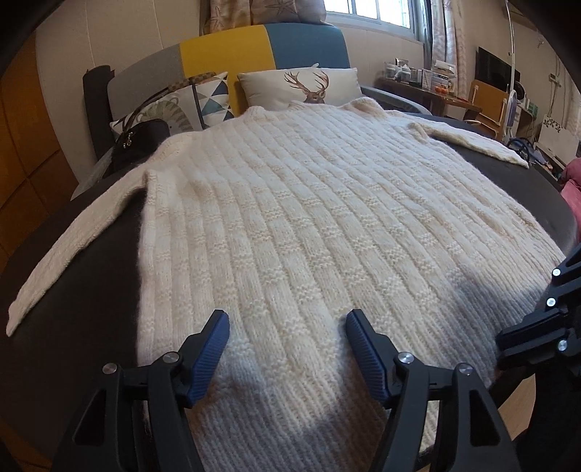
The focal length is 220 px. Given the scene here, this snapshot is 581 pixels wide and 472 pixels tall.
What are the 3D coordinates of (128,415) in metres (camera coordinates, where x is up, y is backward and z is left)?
(-0.059, -0.050, 0.058)

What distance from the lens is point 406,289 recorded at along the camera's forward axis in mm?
123

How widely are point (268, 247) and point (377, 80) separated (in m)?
1.543

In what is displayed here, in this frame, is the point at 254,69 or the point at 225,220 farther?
the point at 254,69

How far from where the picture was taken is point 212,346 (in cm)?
9.0

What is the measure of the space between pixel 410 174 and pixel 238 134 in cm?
26.8

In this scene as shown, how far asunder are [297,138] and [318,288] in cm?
24.6

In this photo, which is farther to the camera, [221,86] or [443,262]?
[221,86]

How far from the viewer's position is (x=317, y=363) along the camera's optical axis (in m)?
0.103

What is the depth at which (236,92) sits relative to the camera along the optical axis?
2.343 feet

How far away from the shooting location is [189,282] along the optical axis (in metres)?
0.142

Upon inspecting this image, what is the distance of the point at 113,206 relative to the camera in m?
0.234

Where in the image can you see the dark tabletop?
[84, 291]

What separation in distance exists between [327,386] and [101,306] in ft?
0.635

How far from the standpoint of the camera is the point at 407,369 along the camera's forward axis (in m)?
0.065

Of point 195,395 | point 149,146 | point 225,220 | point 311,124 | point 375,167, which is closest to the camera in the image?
point 195,395

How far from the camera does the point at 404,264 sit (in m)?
0.134

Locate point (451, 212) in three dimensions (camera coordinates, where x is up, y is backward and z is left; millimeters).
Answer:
(39, -163, -153)
